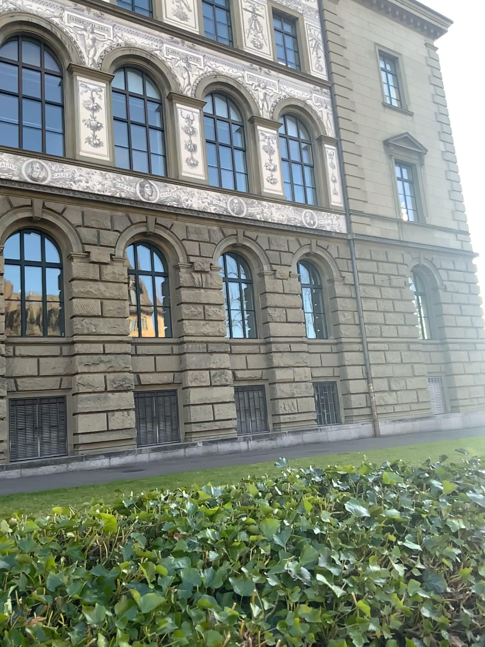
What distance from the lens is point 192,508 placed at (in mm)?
1428

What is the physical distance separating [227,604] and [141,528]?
0.33 meters

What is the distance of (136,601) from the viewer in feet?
3.32

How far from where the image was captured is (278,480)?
171 cm

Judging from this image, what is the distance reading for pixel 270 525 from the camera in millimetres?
1363

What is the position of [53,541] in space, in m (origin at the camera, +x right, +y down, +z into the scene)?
(-0.43, 0.51, 1.22)

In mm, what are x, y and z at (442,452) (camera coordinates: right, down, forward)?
(859, 581, 2305)

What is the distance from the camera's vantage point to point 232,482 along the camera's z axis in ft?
5.34

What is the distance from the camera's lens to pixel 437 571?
1418mm

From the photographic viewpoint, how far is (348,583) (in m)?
1.21

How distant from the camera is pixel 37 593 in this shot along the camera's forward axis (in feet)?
3.32

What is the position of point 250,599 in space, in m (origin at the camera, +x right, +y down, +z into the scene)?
(0.02, 0.58, 1.11)

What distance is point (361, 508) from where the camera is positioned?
5.10 feet

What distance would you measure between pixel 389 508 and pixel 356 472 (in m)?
0.23
